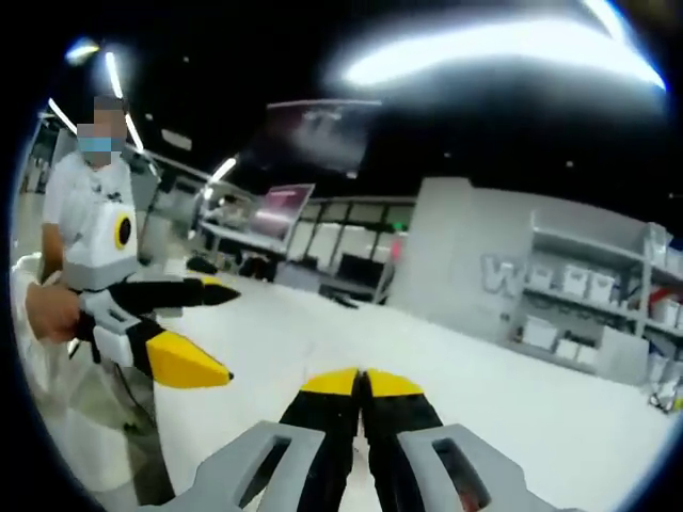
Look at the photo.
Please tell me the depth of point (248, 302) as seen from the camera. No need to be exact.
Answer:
45 cm
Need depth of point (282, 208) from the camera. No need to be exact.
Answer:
81 cm
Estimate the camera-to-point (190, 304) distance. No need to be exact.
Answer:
18 cm
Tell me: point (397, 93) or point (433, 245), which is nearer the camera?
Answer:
Point (397, 93)
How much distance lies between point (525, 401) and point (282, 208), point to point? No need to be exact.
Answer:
94 cm
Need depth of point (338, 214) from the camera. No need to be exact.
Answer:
498 cm
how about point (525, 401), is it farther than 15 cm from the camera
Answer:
Yes
